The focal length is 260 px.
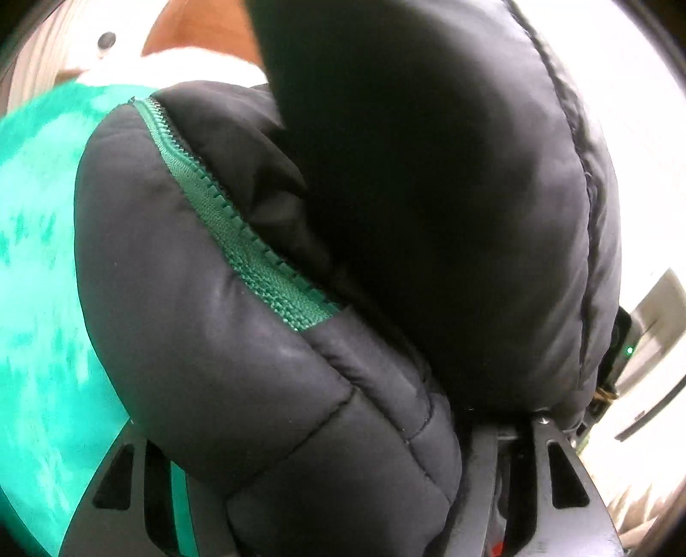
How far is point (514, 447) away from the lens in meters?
0.09

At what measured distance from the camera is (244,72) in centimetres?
101.9
